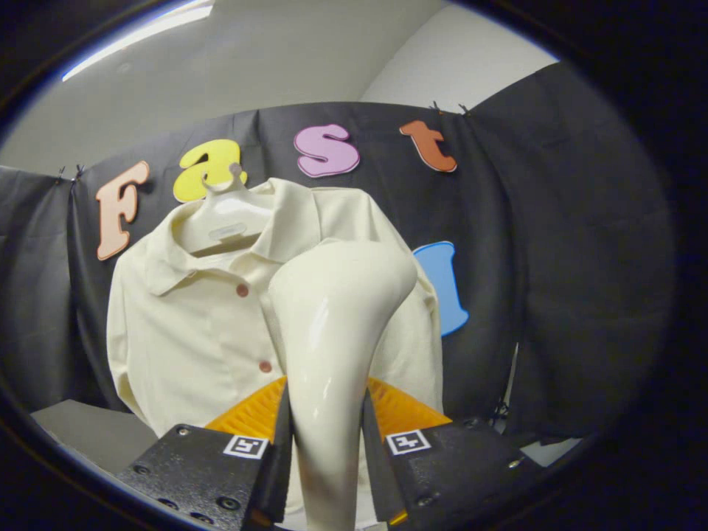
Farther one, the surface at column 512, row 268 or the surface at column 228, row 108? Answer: The surface at column 228, row 108.
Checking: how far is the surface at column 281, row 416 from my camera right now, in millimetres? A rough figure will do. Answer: 84 mm.
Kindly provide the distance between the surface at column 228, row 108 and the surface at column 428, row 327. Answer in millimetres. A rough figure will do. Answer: 1877 mm.
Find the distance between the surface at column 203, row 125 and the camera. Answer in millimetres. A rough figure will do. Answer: 558 mm.
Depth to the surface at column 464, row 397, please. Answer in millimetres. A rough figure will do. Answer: 614 mm.
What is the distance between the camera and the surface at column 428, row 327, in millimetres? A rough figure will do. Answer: 281 mm.
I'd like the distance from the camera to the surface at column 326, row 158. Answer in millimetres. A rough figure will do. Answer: 610 mm.
